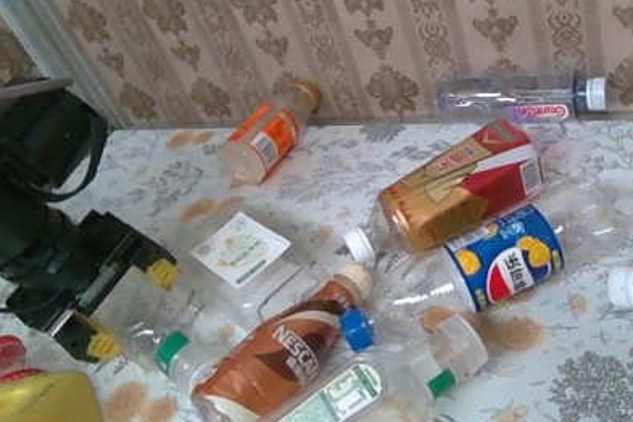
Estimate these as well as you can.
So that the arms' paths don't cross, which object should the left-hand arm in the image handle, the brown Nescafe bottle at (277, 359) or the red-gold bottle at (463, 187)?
The brown Nescafe bottle
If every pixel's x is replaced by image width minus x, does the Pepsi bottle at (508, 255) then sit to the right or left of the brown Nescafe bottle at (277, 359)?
Left
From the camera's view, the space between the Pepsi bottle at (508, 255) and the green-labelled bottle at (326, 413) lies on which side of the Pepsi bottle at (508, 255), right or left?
Left
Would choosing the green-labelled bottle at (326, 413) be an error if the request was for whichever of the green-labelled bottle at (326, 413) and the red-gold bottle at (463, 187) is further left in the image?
No
